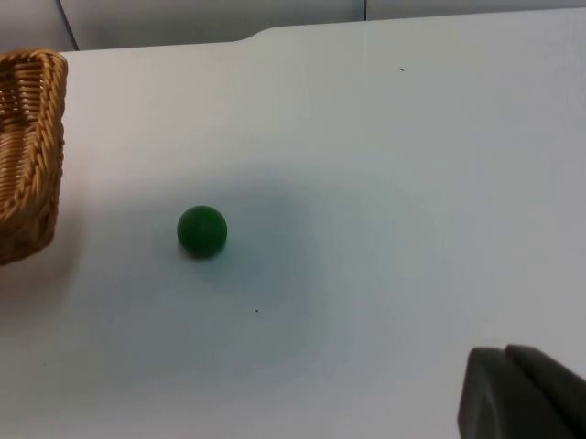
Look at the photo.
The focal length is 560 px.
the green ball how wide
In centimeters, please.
4.2cm

